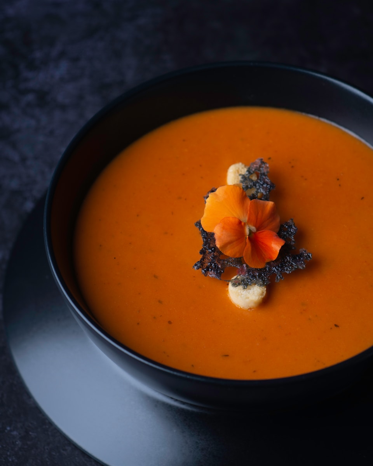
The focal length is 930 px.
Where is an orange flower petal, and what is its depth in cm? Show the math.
Pixel: (225, 206)
Edge pixels: (201, 221), (245, 193)
Size in pixels = sqrt((245 - 201)^2 + (221 - 193)^2) = 52 px
Real size ≈ 2.2 cm
Distance = focal length * real size / size in pixels = 930 * 2.2 / 52 = 39.3 cm
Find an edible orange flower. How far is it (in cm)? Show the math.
Pixel: (243, 225)
Edge pixels: (210, 193), (275, 257)
Size in pixels = sqrt((275 - 210)^2 + (257 - 193)^2) = 91 px
Real size ≈ 3.8 cm
Distance = focal length * real size / size in pixels = 930 * 3.8 / 91 = 38.8 cm
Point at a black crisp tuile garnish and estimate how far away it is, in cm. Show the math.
Pixel: (243, 270)
Edge pixels: (242, 287), (267, 164)
Size in pixels = sqrt((267 - 242)^2 + (287 - 164)^2) = 126 px
Real size ≈ 5.3 cm
Distance = focal length * real size / size in pixels = 930 * 5.3 / 126 = 39.1 cm
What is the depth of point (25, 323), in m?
0.433
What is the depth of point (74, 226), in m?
0.425
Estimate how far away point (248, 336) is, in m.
0.377
